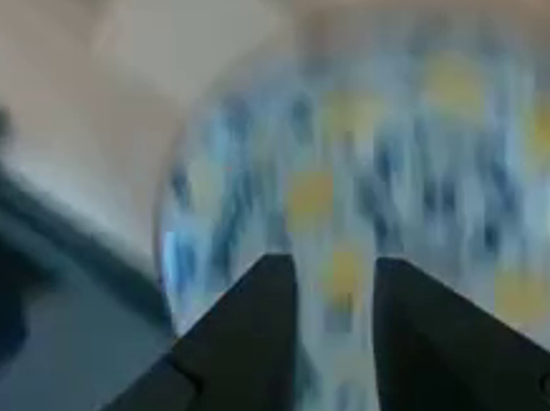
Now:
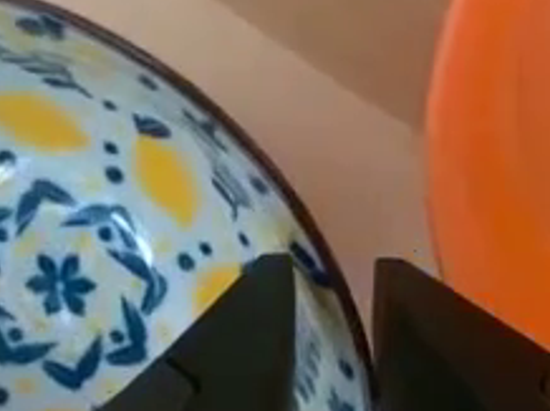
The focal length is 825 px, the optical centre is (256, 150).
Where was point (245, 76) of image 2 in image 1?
[522, 15]
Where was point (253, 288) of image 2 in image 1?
on the gripper
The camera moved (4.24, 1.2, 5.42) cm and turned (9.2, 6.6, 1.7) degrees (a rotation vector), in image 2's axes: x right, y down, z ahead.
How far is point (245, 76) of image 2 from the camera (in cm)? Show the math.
In image 1: (522, 15)
Lens distortion: small
Corrected for the turn = (522, 15) rotated by (-9.2, -6.6, -1.7) degrees = (415, 145)
Disparity in x = 415 − 245 = 170 px
Pixels from centre = 415 − 256 = 159 px
Depth = (focal length × move right − pixels from centre × move ahead) ÷ disparity = (825 × 4.24 − 159 × 5.42) ÷ 170 = (3498 − 861.78) ÷ 170 = 2636.22 ÷ 170 = 15.5 cm
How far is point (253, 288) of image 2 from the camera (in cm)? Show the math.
In image 1: it moves with the camera, so can't triangulate
Depth by eye ≈ 9.3 cm
